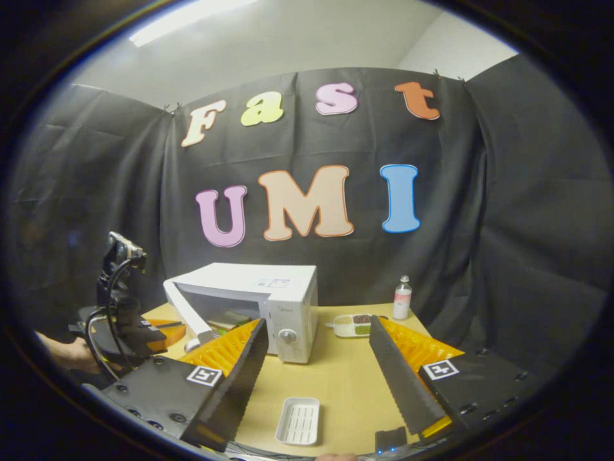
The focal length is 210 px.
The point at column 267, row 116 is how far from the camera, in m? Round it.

0.82

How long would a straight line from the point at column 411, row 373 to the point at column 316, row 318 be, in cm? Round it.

61

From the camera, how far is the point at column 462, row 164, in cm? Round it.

63

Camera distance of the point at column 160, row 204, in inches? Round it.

37

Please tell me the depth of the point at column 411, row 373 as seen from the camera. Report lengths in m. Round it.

0.06

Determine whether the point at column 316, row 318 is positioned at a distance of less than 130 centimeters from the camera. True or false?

true

